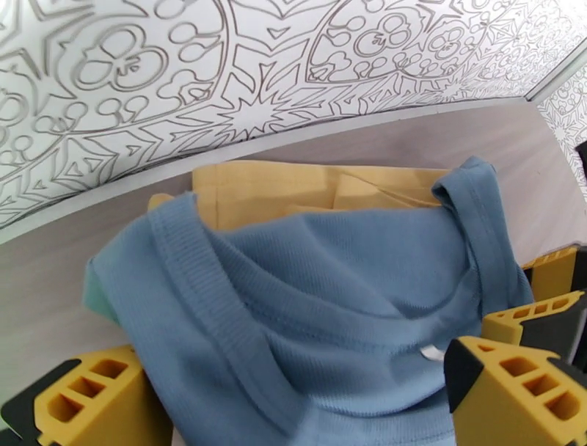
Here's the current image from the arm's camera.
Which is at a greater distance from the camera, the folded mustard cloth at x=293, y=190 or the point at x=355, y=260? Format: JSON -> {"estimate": "folded mustard cloth at x=293, y=190"}
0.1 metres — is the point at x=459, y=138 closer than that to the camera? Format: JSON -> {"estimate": false}
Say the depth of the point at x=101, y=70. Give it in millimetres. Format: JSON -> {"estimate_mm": 100}
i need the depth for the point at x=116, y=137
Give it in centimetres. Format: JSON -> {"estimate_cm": 14.3}
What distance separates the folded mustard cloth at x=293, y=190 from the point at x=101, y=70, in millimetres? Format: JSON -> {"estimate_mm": 126}
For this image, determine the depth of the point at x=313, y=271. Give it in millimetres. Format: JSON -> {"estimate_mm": 139}
